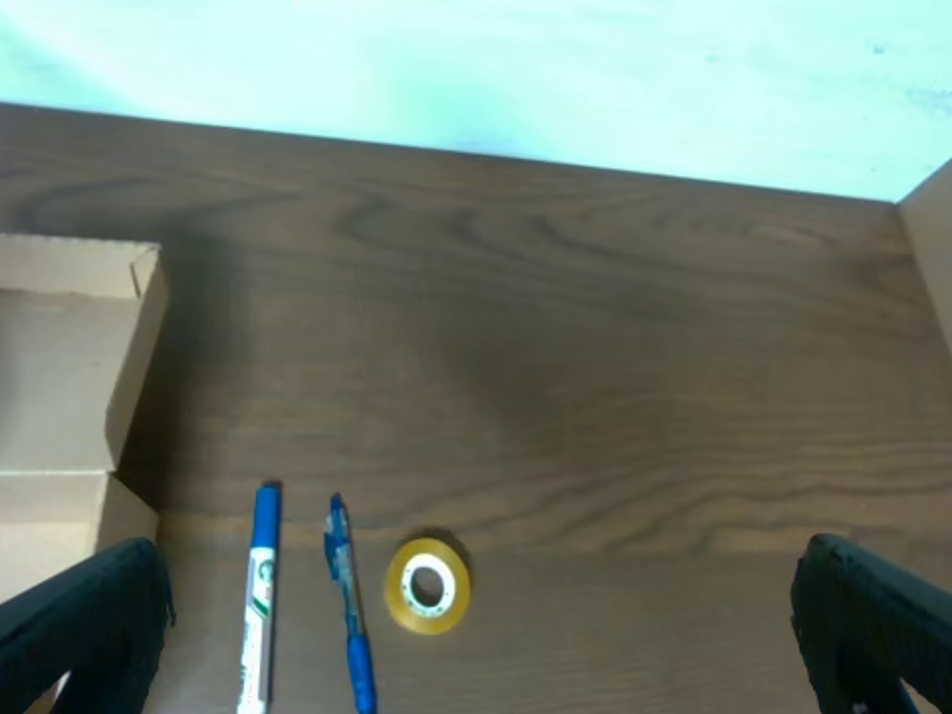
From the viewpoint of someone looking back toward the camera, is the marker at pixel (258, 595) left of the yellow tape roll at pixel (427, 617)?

no

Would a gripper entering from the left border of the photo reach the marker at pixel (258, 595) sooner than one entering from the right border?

yes

